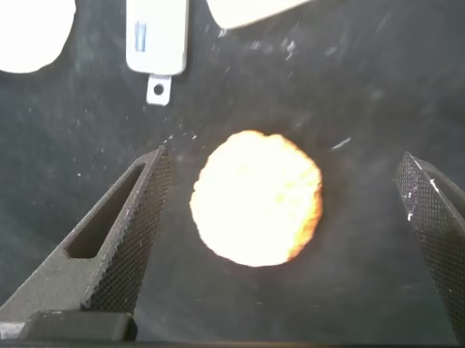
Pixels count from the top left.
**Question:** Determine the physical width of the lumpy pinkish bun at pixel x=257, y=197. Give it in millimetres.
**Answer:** 76 mm

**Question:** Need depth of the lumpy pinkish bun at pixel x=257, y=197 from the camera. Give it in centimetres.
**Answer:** 17.0 cm

